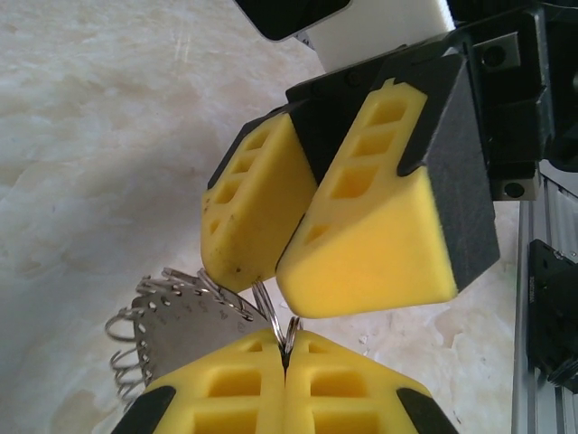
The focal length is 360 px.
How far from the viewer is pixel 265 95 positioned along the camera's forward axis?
1.537ft

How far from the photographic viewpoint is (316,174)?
0.135 m

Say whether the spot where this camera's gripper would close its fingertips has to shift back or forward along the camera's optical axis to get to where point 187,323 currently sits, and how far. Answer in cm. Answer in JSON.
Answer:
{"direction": "forward", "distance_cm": 3.8}

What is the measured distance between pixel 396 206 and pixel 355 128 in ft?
0.101

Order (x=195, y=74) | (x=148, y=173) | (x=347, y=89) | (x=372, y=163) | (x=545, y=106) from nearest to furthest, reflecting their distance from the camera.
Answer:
(x=372, y=163) → (x=545, y=106) → (x=347, y=89) → (x=148, y=173) → (x=195, y=74)

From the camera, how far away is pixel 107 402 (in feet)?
0.689

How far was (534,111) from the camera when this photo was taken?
0.100 m

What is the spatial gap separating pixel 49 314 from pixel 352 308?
0.225 metres

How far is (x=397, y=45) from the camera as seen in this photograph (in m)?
0.121

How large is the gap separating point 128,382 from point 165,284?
12.3 centimetres

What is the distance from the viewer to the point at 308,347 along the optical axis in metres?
0.082

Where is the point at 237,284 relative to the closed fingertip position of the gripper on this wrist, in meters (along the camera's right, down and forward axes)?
(-0.015, -0.015, 0.013)

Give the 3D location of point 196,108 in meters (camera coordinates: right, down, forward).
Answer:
(-0.098, -0.127, 0.403)

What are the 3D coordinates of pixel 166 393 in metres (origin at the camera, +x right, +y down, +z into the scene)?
(-0.020, 0.031, 0.062)

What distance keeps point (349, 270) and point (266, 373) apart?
27mm

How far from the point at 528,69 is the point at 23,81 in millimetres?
406

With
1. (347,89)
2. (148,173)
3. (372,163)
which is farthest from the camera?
(148,173)

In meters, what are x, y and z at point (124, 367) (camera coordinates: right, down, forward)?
(-0.099, 0.092, 0.219)

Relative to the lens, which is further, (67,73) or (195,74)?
(195,74)

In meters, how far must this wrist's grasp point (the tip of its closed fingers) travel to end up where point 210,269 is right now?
0.030

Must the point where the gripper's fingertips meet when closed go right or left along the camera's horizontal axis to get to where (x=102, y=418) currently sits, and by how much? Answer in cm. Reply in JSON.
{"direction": "left", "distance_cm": 10.6}

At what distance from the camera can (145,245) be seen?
11.03 inches

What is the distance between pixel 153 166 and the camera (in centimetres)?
33.1

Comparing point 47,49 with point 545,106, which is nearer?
point 545,106

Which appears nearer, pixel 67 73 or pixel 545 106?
pixel 545 106

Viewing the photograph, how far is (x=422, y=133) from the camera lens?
0.076 meters

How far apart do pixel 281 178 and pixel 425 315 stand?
27.4 centimetres
